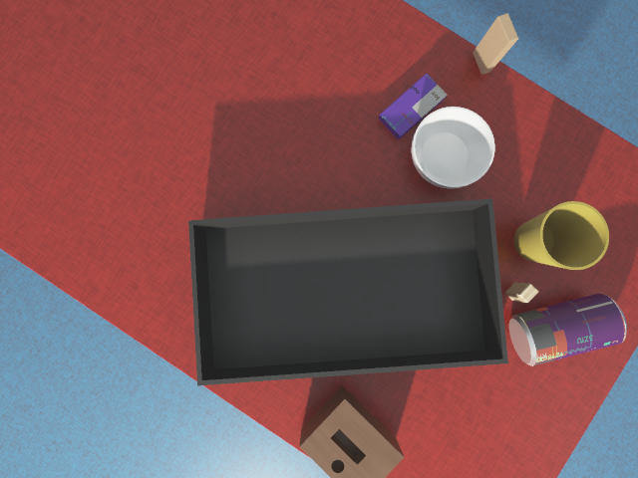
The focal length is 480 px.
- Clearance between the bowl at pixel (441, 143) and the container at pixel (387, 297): 2.0cm
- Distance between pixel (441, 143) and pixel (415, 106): 6.3cm
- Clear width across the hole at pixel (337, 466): 1.6cm
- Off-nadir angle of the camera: 4°
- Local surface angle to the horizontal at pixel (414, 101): 0°
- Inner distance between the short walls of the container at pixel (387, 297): 36.2cm
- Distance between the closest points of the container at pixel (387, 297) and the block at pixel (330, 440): 2.8cm
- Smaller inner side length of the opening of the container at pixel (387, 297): 18.8cm
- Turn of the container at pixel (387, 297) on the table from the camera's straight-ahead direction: 89°
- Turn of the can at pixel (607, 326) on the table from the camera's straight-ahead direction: 81°
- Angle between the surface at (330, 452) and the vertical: 90°
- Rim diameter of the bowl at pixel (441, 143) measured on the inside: 10.0cm
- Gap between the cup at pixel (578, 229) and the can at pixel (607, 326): 5.2cm
